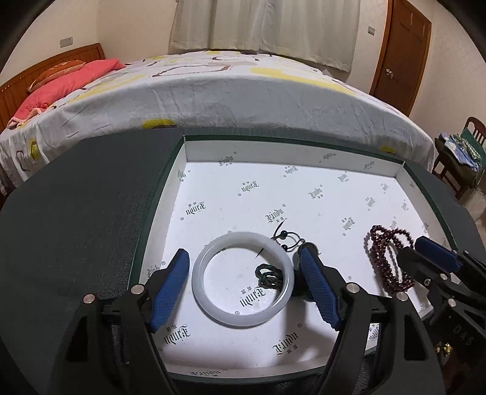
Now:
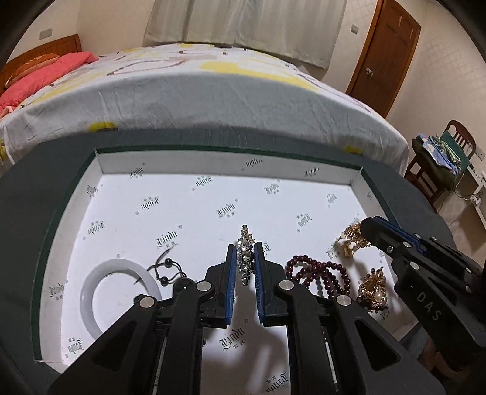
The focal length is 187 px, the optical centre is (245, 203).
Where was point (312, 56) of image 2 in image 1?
[335, 60]
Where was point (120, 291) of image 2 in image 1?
[240, 264]
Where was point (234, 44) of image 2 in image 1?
[259, 50]
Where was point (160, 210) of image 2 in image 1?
[261, 192]
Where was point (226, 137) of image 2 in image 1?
[288, 136]
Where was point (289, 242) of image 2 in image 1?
[365, 217]
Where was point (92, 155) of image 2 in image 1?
[181, 141]
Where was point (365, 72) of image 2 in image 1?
[386, 73]
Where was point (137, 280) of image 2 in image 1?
[258, 252]
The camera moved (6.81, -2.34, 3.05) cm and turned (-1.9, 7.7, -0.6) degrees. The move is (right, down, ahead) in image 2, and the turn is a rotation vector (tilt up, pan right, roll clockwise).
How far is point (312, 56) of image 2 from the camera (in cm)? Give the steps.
Match in image 1: (335, 60)
Lens distortion: too large to triangulate
Depth by eye: about 123.4 cm
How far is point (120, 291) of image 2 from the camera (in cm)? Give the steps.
Match in image 1: (240, 264)
Lens distortion: too large to triangulate
Depth by eye: about 10.3 cm
